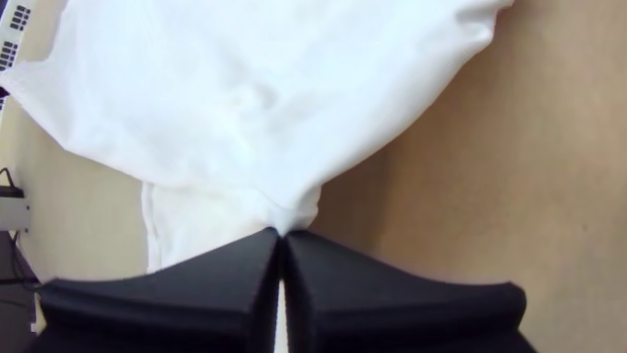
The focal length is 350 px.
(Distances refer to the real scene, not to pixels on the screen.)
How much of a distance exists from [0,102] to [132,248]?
3.264 feet

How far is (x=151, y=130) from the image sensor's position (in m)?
0.256

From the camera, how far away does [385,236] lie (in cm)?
19.3

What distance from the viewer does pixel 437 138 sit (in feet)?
0.600

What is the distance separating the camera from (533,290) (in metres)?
0.155

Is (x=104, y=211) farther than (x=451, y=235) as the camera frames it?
Yes

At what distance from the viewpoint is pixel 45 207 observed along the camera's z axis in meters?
0.379

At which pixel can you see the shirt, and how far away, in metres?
(234,63), 0.238 metres

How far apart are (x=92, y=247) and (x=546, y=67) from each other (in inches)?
16.83

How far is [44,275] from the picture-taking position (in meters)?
0.379

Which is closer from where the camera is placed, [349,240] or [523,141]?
[523,141]

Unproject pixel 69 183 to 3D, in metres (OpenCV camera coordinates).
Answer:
(-0.296, 0.015, 0.346)

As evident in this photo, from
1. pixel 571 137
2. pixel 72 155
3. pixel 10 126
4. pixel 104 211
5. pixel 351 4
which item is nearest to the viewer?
pixel 571 137

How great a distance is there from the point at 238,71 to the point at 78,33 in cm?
31.5

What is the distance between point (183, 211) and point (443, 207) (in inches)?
6.80

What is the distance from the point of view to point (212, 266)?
0.217 feet

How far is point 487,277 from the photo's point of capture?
0.167 m

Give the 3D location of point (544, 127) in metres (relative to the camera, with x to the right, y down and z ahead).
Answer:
(0.127, -0.023, 0.157)
